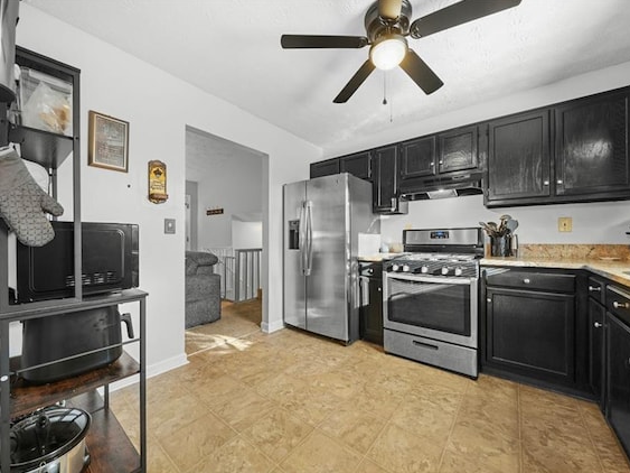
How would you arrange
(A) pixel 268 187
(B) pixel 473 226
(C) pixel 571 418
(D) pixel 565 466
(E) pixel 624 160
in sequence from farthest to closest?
(A) pixel 268 187 → (B) pixel 473 226 → (E) pixel 624 160 → (C) pixel 571 418 → (D) pixel 565 466

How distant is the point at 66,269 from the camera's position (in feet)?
3.77

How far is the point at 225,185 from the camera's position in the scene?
19.1 feet

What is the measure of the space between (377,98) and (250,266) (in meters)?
3.41

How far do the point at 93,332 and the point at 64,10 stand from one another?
200 centimetres

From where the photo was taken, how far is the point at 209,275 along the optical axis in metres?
3.65

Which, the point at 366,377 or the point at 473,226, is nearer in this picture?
the point at 366,377

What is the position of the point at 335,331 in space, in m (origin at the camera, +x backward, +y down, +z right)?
(-2.88, 1.00, 0.22)

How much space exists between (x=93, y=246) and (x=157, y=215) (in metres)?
1.08

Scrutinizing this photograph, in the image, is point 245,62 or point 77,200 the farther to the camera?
point 245,62

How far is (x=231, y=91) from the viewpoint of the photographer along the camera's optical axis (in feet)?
8.65

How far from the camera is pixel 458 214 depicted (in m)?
2.87

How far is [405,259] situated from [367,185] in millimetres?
1056

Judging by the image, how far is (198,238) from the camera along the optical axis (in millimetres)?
6504

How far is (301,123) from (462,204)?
2.07 meters

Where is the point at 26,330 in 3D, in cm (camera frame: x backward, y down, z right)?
(-110, 36, -112)

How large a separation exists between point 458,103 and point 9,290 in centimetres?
354

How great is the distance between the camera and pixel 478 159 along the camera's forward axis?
254cm

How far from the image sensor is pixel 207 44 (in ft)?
6.61

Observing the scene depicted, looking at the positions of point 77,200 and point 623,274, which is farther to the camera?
point 623,274

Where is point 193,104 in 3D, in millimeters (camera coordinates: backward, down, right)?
(-2550, -1209, -1120)

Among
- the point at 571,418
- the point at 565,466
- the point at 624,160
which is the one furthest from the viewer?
the point at 624,160

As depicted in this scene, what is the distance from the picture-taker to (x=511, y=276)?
2020 millimetres
